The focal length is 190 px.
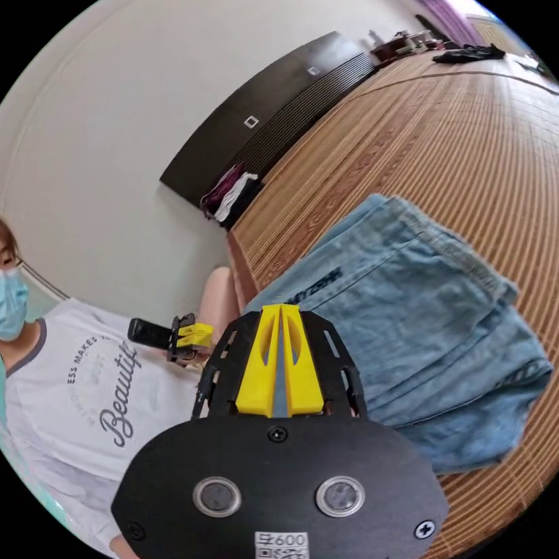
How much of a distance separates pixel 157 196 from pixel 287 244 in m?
2.338

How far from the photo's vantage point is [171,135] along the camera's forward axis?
1.833 metres

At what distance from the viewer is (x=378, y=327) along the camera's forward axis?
0.305 meters

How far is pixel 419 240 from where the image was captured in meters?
0.298

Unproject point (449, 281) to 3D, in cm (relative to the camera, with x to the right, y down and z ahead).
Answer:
(27.9, 0.1, 23.5)

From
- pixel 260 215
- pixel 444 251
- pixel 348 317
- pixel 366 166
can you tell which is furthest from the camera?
pixel 260 215

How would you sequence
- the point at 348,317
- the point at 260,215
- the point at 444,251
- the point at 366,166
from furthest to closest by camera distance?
the point at 260,215 > the point at 366,166 > the point at 348,317 > the point at 444,251

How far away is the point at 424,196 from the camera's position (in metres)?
0.379

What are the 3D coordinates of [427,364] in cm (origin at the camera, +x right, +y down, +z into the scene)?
(22.0, 12.4, 21.2)

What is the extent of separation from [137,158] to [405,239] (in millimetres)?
3101

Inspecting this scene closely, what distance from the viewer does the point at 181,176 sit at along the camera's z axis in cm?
205.4

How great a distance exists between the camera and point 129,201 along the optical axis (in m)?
1.985

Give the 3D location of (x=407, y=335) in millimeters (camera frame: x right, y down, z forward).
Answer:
(209, 90, 258)

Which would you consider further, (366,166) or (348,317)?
(366,166)

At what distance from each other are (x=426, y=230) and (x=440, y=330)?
0.622ft

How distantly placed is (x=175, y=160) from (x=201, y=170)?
0.393 m

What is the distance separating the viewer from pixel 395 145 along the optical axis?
0.548m

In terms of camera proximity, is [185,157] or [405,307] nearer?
[405,307]

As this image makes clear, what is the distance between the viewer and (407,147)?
1.631 feet

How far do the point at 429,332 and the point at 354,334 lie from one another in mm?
139

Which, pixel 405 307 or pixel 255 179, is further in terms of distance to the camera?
pixel 255 179

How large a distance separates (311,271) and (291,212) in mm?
539

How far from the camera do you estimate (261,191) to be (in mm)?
1594
